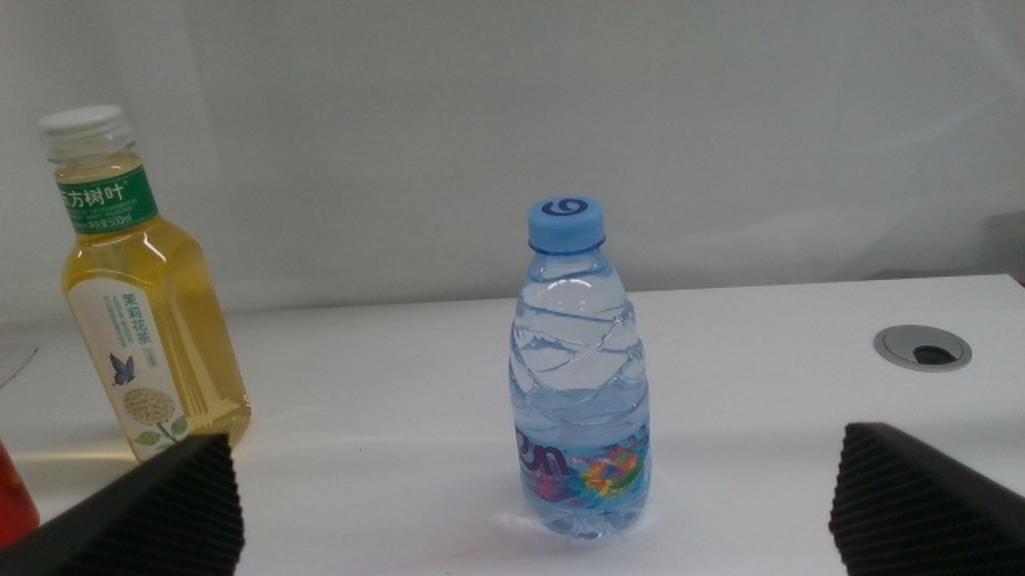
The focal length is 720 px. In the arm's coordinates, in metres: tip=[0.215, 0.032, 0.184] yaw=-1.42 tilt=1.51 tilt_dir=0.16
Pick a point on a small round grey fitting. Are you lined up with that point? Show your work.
Small round grey fitting: at (923, 349)
Going straight down, the gripper lands: below the image
Error right in the image ≈ 0.247 m
Error up in the image ≈ 0.328 m
Image right, in the arm's axes = (cos(yaw), sin(yaw)) = (cos(-1.42), sin(-1.42)) = (0.150, -0.989)
Image up, in the arm's axes = (-sin(yaw), cos(yaw)) = (0.989, 0.150)
Move = error right · image right + error up · image up = 0.247 · (0.150, -0.989) + 0.328 · (0.989, 0.150) = (0.361, -0.195) m
Goal = tip + move = (0.215, 0.032) + (0.361, -0.195) = (0.576, -0.163) m
Distance to move = √(0.361² + (-0.195)²) = 0.410 m
Lined up (within 0.02 m)? 0.410 ≥ 0.02, so no
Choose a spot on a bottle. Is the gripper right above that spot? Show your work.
Bottle: at (136, 287)
Going straight down, the gripper lands: below the image
Error right in the image ≈ -0.205 m
Error up in the image ≈ 0.245 m
Image right, in the arm's axes = (cos(yaw), sin(yaw)) = (cos(-1.42), sin(-1.42)) = (0.150, -0.989)
Image up, in the arm's axes = (-sin(yaw), cos(yaw)) = (0.989, 0.150)
Move = error right · image right + error up · image up = -0.205 · (0.150, -0.989) + 0.245 · (0.989, 0.150) = (0.212, 0.239) m
Goal = tip + move = (0.215, 0.032) + (0.212, 0.239) = (0.427, 0.271) m
Distance to move = √(0.212² + 0.239²) = 0.319 m
Lined up (within 0.02 m)? 0.319 ≥ 0.02, so no
